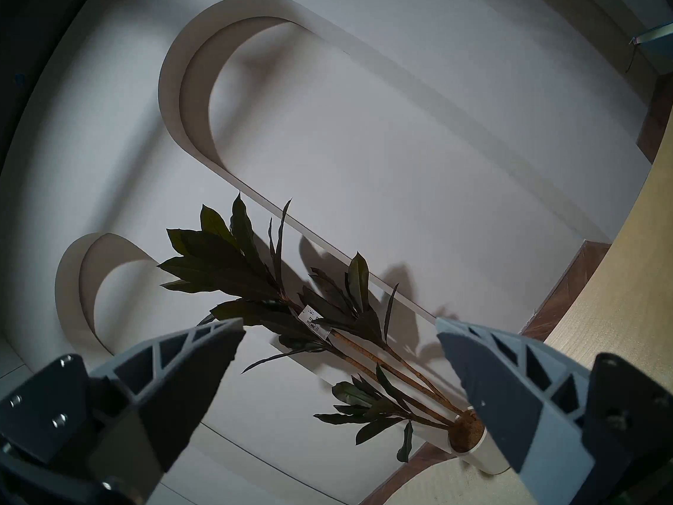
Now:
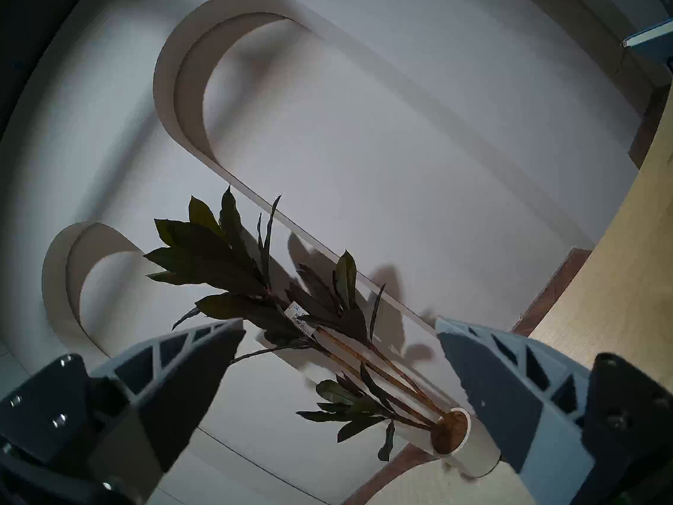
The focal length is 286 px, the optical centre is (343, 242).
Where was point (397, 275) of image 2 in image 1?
[410, 274]
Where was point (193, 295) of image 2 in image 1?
[208, 302]
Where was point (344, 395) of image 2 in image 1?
[360, 396]
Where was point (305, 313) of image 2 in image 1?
[319, 316]
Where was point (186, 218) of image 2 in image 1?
[198, 227]
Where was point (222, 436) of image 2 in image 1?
[240, 440]
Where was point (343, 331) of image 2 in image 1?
[357, 333]
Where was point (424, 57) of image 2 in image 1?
[428, 55]
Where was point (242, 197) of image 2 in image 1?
[252, 202]
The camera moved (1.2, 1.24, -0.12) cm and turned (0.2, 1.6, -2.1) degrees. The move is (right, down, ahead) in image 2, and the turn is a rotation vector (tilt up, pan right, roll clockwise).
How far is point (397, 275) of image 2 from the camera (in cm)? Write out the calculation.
In image 1: (410, 274)
Lens distortion: small
With the camera's turn undone = (410, 274) rotated by (-0.2, -1.6, 2.1) degrees = (400, 277)
Parallax in x = 400 - 397 = 3 px, too small to triangulate
Depth by eye ≈ 140.7 cm
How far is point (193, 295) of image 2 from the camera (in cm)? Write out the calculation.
In image 1: (208, 302)
Lens distortion: small
With the camera's turn undone = (208, 302) rotated by (-0.2, -1.6, 2.1) degrees = (196, 299)
Parallax in y = 299 - 295 = 4 px, too small to triangulate
Depth by eye ≈ 139.8 cm
